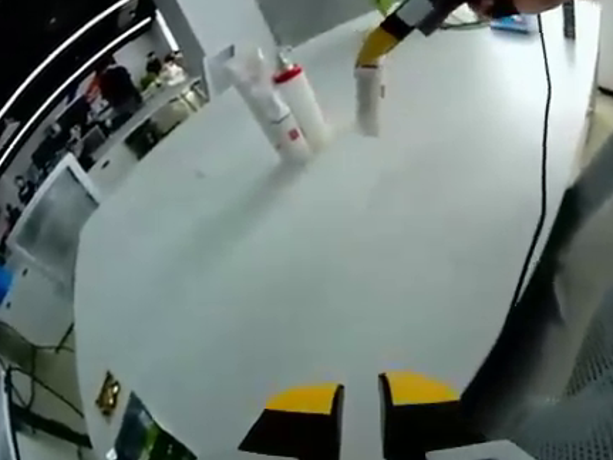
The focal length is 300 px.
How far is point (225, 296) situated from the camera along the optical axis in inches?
12.89

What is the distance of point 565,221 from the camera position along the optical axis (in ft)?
0.66

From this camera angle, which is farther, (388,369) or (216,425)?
(216,425)

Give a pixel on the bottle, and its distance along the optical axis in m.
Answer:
(369, 100), 0.291 m

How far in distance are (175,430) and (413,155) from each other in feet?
1.36

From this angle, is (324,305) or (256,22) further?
(256,22)

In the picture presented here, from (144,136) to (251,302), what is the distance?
4.10 meters

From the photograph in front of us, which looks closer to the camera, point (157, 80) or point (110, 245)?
point (110, 245)

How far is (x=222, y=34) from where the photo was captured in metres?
2.36

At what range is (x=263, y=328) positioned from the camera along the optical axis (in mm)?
278

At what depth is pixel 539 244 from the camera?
0.20 metres

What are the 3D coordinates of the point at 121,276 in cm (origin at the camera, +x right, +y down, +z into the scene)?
(-35.2, 8.2, 48.5)

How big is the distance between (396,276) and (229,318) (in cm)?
17.7

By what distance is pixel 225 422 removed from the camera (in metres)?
0.23

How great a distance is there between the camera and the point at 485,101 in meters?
0.36

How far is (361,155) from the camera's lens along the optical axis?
38.8cm

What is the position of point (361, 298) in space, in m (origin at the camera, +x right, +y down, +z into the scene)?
(0.047, 0.059, 0.253)

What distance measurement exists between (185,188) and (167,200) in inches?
2.17
